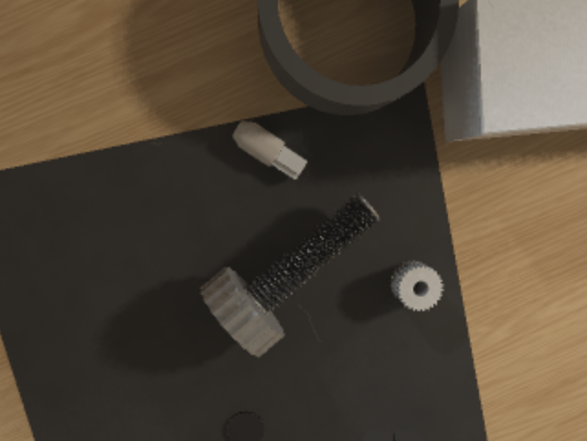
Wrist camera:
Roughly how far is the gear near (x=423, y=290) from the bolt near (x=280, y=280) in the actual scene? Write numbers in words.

eight centimetres

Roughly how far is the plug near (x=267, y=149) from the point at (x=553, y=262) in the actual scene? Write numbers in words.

eighteen centimetres

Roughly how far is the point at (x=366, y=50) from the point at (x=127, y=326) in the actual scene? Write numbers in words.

twenty centimetres

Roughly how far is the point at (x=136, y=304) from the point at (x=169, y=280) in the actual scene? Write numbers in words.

two centimetres

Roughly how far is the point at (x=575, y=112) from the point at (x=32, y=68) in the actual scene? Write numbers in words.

twenty-seven centimetres

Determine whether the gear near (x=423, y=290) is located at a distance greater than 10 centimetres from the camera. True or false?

true

